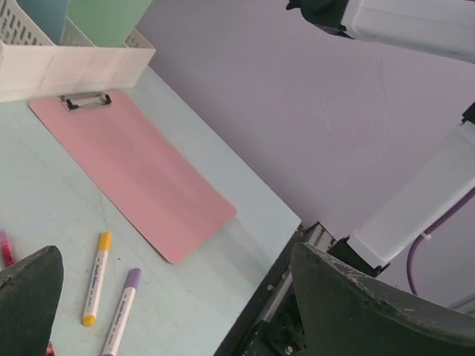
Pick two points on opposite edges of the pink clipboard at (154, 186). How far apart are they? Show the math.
True size ≈ 28.4 cm
Edges: (80, 109), (206, 240)
Size in the image = √((206 − 80)² + (240 − 109)²) = 182 px
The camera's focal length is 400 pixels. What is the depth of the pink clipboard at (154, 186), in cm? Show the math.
Depth = focal length × true size / size in the image = 400 × 28.4 / 182 = 62.4 cm
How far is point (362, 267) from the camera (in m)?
0.504
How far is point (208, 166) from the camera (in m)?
0.748
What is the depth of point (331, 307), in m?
0.110
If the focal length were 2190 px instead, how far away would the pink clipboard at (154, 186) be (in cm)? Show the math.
Depth = focal length × true size / size in the image = 2190 × 28.4 / 182 = 341.7 cm
